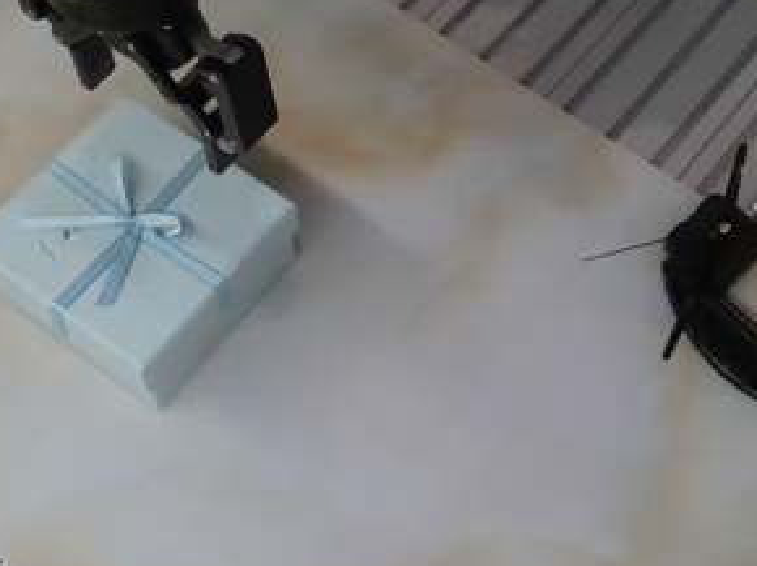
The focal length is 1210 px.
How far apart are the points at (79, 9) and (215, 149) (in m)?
0.114
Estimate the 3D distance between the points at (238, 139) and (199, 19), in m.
0.060
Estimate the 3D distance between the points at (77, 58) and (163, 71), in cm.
8.9
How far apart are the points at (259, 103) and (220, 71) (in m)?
0.044
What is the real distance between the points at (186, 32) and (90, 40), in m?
0.104
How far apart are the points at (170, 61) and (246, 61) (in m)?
0.040
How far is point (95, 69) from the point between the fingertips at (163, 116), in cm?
4.5
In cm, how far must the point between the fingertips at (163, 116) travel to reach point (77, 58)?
5.3
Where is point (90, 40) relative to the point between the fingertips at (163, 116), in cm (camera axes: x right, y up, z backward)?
-3.6, 3.8, 1.5
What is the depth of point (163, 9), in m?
0.529
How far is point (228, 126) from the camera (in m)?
0.571
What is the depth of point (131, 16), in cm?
52.5
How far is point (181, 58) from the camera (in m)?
0.558
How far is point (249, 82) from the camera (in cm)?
56.0
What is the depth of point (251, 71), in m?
0.555
